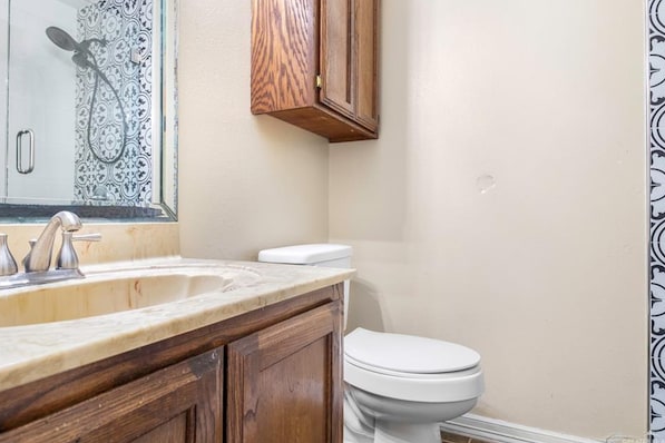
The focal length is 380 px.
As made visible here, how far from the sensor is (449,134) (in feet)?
5.37

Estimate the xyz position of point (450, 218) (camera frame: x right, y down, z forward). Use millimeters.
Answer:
(501, -12, 1631)

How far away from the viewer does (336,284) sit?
32.5 inches

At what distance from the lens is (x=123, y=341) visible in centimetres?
39

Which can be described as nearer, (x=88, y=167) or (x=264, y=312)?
(x=264, y=312)

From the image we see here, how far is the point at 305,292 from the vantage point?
696 millimetres

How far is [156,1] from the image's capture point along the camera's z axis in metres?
1.04

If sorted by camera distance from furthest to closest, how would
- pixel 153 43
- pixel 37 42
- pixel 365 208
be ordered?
pixel 365 208 → pixel 153 43 → pixel 37 42

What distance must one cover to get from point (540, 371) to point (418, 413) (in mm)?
653

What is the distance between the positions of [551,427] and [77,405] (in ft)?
5.45

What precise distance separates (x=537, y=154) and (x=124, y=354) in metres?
1.55

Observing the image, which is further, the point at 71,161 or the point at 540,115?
the point at 540,115

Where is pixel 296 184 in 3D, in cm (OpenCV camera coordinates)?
(-15, -16, 163)

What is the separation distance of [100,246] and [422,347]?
102 centimetres

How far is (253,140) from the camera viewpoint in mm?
1355

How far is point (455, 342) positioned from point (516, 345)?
0.23 metres

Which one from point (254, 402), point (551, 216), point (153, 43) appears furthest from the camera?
point (551, 216)

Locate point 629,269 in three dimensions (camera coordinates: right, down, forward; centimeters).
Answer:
(106, 17, 137)

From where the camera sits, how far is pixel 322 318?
0.77 m

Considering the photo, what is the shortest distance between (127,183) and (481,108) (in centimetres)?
134

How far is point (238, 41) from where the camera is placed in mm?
1272

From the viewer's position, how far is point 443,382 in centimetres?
111

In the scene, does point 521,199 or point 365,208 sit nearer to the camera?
point 521,199
